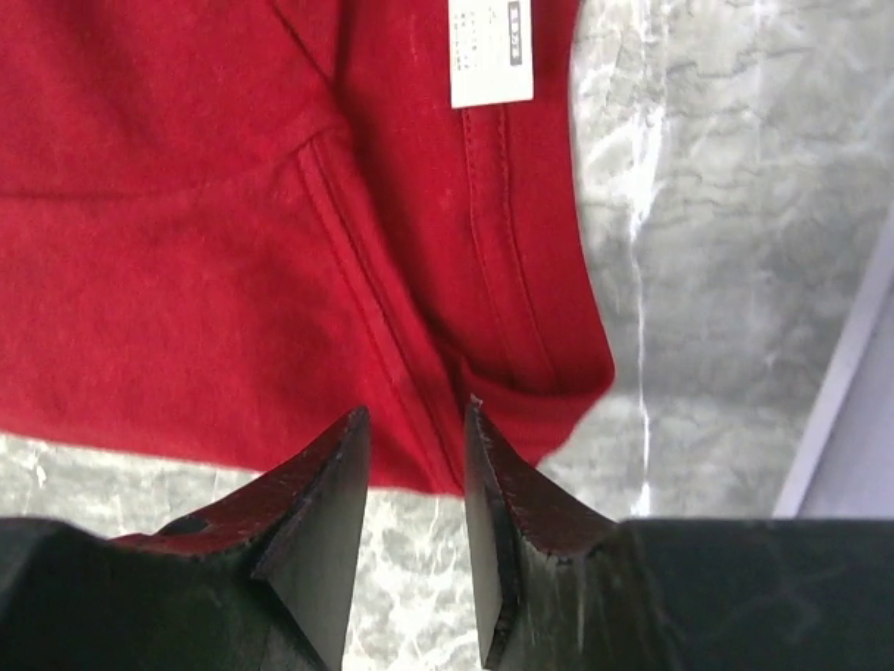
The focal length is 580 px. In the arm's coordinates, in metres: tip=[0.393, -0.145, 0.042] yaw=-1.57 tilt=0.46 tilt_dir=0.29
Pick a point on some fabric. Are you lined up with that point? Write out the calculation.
Fabric: pixel (235, 227)
Where the gripper would land: (425, 390)
Error right in the image ≈ -0.049 m
Error up in the image ≈ 0.045 m
Image right, in the arm's axes = (cos(yaw), sin(yaw)) = (cos(-1.57), sin(-1.57)) = (0.001, -1.000)
Image up, in the arm's axes = (-sin(yaw), cos(yaw)) = (1.000, 0.001)
Move = error right × image right + error up × image up = -0.049 × (0.001, -1.000) + 0.045 × (1.000, 0.001) = (0.045, 0.049) m
New position = tip + move = (0.393, -0.145) + (0.045, 0.049) = (0.438, -0.096) m
Distance to move = √(0.045² + 0.049²) = 0.067 m
Lined up (within 0.02 m)? 0.067 ≥ 0.02, so no
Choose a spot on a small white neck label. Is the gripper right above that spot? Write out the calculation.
Small white neck label: pixel (490, 30)
Where the gripper would land: (425, 390)
Error right in the image ≈ 0.016 m
Error up in the image ≈ 0.089 m
Image right, in the arm's axes = (cos(yaw), sin(yaw)) = (cos(-1.57), sin(-1.57)) = (0.001, -1.000)
Image up, in the arm's axes = (-sin(yaw), cos(yaw)) = (1.000, 0.001)
Move = error right × image right + error up × image up = 0.016 × (0.001, -1.000) + 0.089 × (1.000, 0.001) = (0.089, -0.016) m
New position = tip + move = (0.393, -0.145) + (0.089, -0.016) = (0.482, -0.161) m
Distance to move = √(0.089² + (-0.016)²) = 0.090 m
Lined up (within 0.02 m)? 0.090 ≥ 0.02, so no
